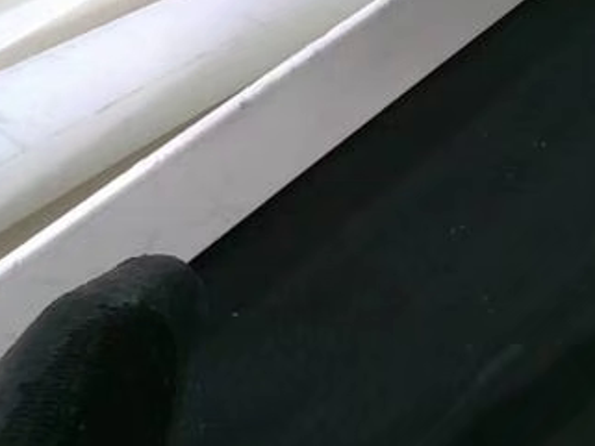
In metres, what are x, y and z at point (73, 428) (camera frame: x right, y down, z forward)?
(-0.019, 0.018, 0.069)

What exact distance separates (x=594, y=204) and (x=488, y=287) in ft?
0.112

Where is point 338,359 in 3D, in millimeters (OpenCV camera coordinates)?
(9, 30, 166)

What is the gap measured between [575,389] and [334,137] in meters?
0.082

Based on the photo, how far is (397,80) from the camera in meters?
0.192

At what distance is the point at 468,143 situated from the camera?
7.42 inches

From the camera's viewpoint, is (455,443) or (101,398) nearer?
(101,398)

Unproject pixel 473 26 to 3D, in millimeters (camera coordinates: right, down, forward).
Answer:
(48, -53, 199)

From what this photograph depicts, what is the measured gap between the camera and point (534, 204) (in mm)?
177

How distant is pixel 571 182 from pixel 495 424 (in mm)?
62

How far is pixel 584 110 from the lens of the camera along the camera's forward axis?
0.618 feet

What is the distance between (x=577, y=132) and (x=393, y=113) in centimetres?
4.7

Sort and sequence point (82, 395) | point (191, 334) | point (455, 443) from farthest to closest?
point (455, 443) → point (191, 334) → point (82, 395)

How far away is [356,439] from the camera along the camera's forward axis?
158 millimetres

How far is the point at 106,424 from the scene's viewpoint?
7.4 centimetres

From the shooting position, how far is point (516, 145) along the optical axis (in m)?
0.186

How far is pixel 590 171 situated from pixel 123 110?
11.0 centimetres

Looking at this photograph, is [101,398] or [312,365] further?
[312,365]

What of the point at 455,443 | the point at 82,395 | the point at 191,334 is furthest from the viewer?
the point at 455,443

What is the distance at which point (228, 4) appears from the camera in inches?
6.97

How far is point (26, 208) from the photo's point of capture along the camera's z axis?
6.68 inches

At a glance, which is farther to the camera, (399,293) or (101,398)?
(399,293)
